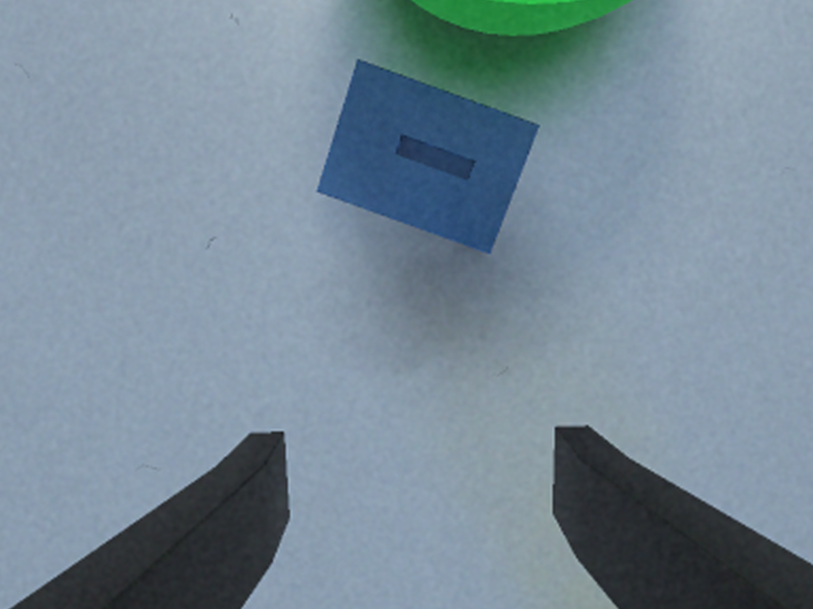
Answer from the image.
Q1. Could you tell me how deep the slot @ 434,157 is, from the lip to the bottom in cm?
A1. 0.6

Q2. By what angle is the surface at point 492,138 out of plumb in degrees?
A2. 90

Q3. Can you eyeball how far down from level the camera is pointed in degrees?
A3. 81

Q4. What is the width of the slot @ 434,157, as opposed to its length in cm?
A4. 0.7

